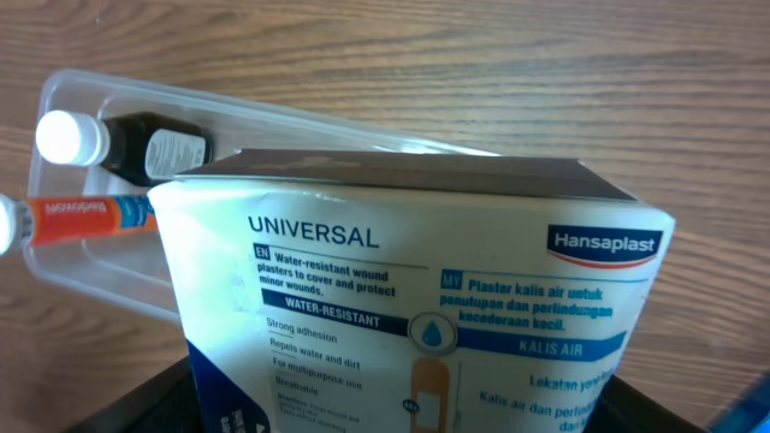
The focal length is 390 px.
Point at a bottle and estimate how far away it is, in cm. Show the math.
Position in the image: (148, 146)
Edge pixels: (37, 147), (210, 150)
Size in the image = √((210 − 37)² + (150 − 147)²) = 173 px
Actual size ≈ 11.3 cm
Distance from the camera = focal length × actual size / size in the image = 390 × 11.3 / 173 = 25.5 cm
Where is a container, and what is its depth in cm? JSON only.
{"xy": [111, 268], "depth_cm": 35.3}
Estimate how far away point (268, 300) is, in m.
0.069
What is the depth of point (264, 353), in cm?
7.3
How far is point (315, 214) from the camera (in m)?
0.061
